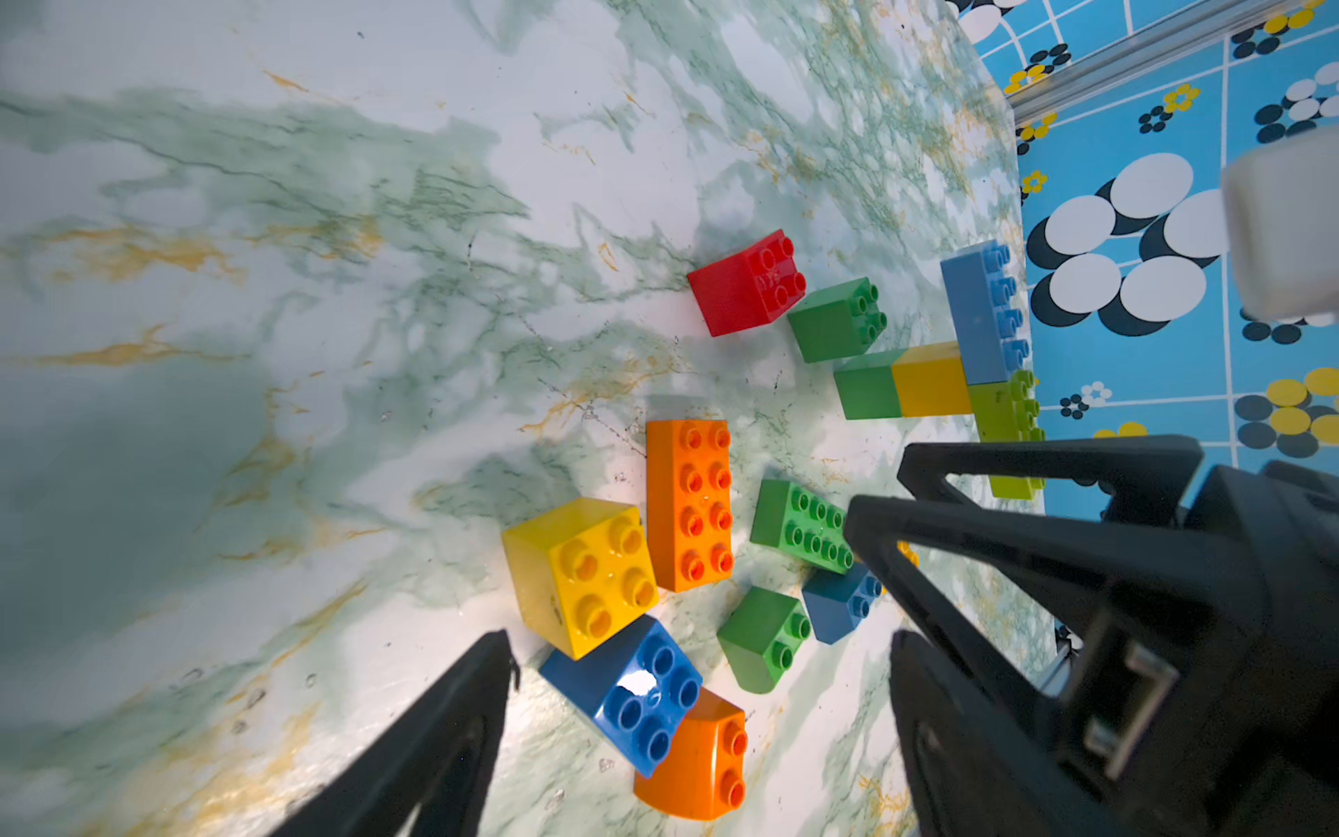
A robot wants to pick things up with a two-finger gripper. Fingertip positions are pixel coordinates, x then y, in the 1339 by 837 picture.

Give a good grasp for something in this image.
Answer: [[468, 614], [642, 519]]

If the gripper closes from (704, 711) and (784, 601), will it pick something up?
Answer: No

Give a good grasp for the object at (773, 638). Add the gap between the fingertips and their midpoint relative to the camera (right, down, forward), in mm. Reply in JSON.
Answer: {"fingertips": [[738, 717], [773, 569]], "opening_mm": 64, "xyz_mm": [32, 112, 228]}

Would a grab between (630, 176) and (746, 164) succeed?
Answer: No

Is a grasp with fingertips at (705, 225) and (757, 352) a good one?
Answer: Yes

